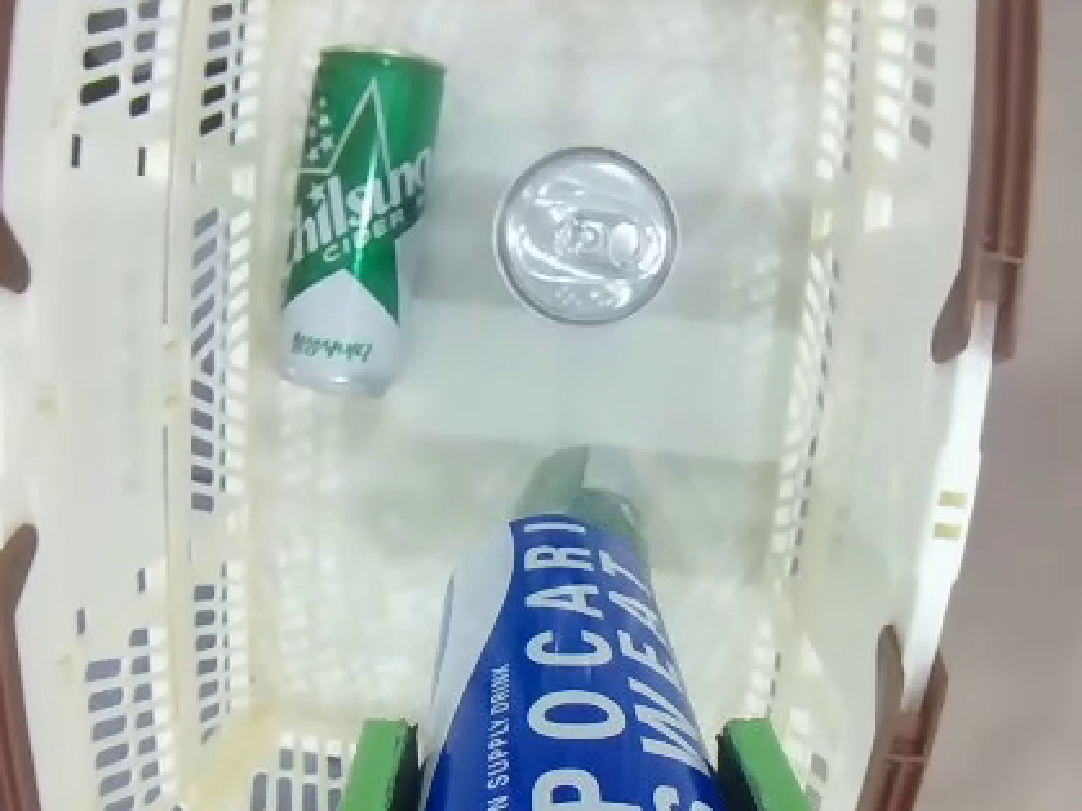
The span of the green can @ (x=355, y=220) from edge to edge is 4 cm.
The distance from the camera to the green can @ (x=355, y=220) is 34 cm.
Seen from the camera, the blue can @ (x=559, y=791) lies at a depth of 12 cm.
